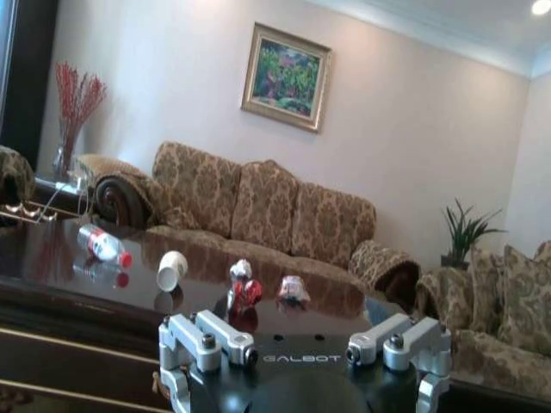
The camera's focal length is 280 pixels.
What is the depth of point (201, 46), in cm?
285.5
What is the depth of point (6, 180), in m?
1.38
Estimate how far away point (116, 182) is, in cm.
191.2
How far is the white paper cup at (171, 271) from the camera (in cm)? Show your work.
Actual size ≈ 6.8 cm
Endpoints: (159, 265), (181, 276)
Apparent size = √((181 − 159)² + (276 − 265)²) = 25 px
Depth = focal length × actual size / apparent size = 280 × 6.8 / 25 = 76.2 cm
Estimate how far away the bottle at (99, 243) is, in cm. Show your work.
Actual size ≈ 21.0 cm
Endpoints: (79, 231), (131, 263)
Apparent size = √((131 − 79)² + (263 − 231)²) = 61 px
Depth = focal length × actual size / apparent size = 280 × 21.0 / 61 = 96.4 cm
